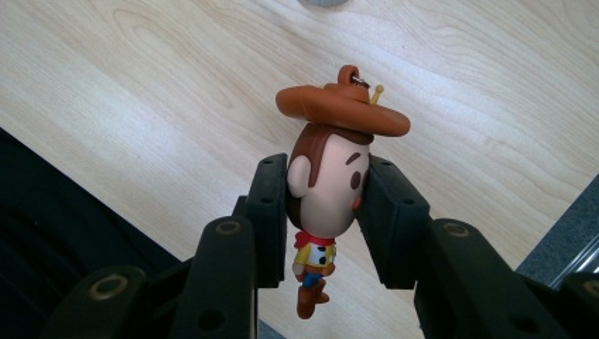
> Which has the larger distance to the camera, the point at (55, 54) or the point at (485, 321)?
The point at (55, 54).
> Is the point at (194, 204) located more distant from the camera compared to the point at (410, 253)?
Yes.
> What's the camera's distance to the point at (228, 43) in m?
Around 0.25 m.
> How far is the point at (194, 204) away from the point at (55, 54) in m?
Around 0.17 m.
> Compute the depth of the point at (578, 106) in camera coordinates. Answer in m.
Around 0.25 m.
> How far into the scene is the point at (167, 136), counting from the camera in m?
Around 0.26 m.
